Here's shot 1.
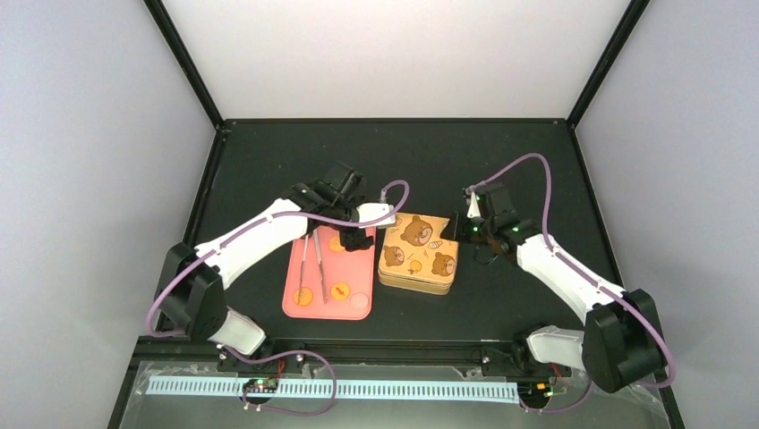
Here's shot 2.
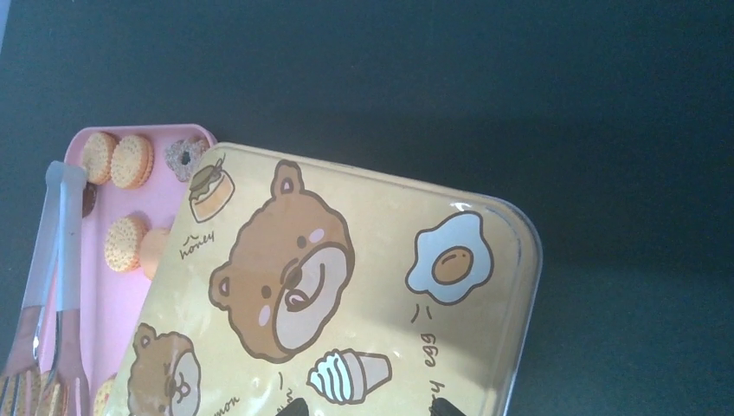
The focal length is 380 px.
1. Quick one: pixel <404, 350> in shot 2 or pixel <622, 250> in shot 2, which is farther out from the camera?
My answer is pixel <622, 250> in shot 2.
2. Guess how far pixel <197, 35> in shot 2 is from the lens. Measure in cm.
Somewhere near 31.7 cm.
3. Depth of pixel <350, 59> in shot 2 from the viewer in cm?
Depth: 23.9 cm.
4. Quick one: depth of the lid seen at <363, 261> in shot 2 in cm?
Around 15.2 cm.
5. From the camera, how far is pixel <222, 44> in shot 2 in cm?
Its depth is about 30.0 cm.
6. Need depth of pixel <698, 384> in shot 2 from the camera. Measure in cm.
Its depth is about 14.3 cm.
